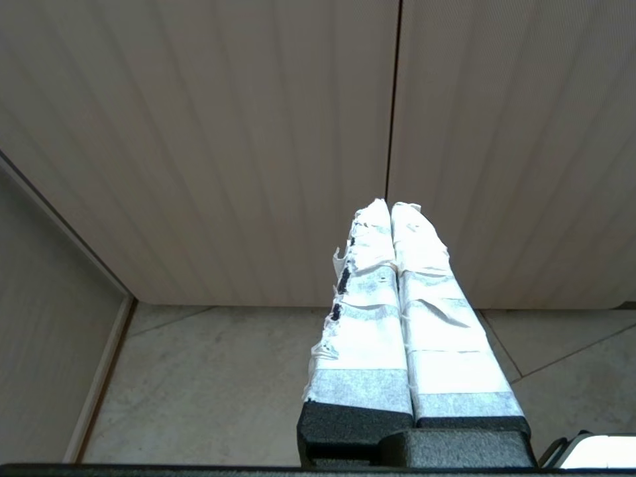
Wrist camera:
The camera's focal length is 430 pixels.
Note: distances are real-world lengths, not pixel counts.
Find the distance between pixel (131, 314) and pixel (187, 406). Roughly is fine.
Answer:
21 centimeters.
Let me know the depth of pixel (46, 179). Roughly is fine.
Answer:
52 centimeters.
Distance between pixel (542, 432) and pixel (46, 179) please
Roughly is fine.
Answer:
78 centimeters.
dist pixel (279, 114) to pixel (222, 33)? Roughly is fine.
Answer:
9 centimeters.
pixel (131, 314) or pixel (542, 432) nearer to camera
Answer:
Pixel (542, 432).
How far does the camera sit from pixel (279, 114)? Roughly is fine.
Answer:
42 centimeters.
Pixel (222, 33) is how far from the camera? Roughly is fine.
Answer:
35 centimeters.
